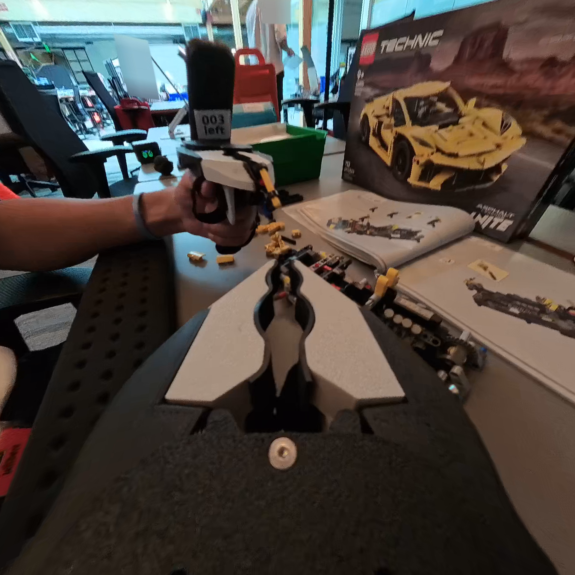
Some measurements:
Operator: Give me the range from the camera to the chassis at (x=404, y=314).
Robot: 217 millimetres
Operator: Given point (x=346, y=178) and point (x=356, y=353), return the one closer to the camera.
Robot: point (x=356, y=353)
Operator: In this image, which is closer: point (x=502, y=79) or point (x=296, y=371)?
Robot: point (x=296, y=371)
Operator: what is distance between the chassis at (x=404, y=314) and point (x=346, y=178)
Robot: 484 millimetres
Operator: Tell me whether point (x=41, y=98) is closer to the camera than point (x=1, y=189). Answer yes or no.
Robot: yes
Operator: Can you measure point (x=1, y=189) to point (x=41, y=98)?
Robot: 1168 millimetres
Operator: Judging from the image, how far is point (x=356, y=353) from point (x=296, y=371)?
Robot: 151 millimetres
